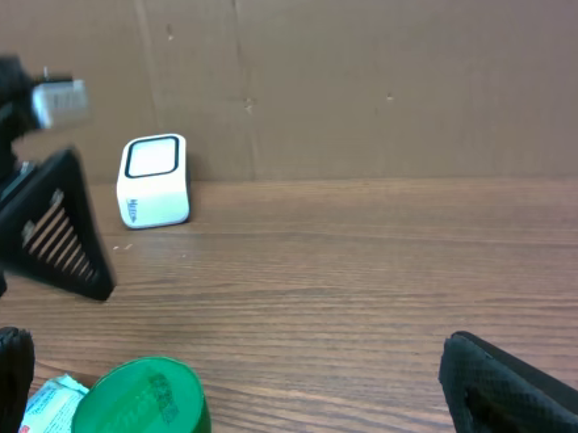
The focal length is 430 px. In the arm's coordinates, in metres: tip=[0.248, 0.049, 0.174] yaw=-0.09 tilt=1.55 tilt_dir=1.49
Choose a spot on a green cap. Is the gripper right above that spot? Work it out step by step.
Green cap: pixel (145, 399)
Going straight down, the gripper lands: below the picture
Offset right in the picture ≈ -0.062 m
Offset up in the picture ≈ 0.078 m
Picture right, in the arm's axes = (cos(yaw), sin(yaw)) = (cos(-0.09), sin(-0.09)) = (0.996, -0.090)
Picture up, in the arm's axes = (-sin(yaw), cos(yaw)) = (0.090, 0.996)
Move = offset right × picture right + offset up × picture up = -0.062 × (0.996, -0.090) + 0.078 × (0.090, 0.996) = (-0.055, 0.083) m
Goal = tip + move = (0.248, 0.049) + (-0.055, 0.083) = (0.193, 0.132) m
Distance to move = √((-0.055)² + 0.083²) = 0.100 m
Lined up (within 0.02 m)? 0.100 ≥ 0.02, so no
